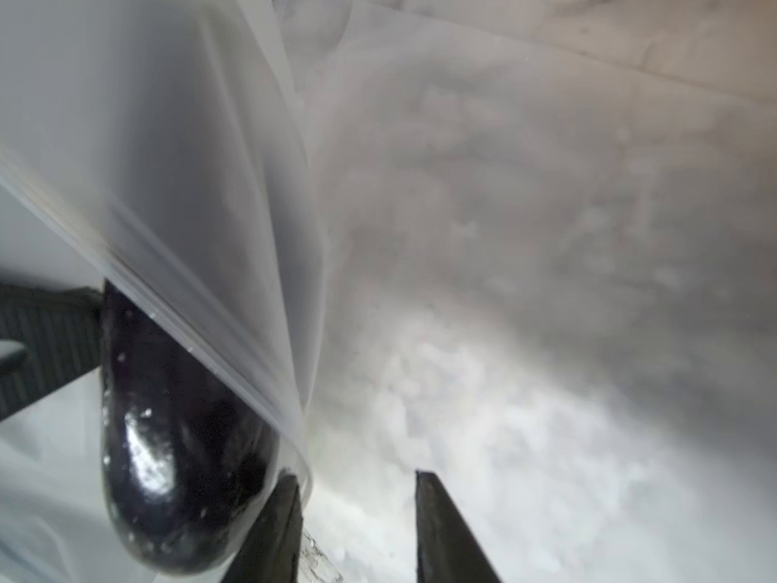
The eggplant at (163,462): nearer than 11 centimeters to the end effector's fingertips? Write 1 for yes and 0 for no.
=> 1
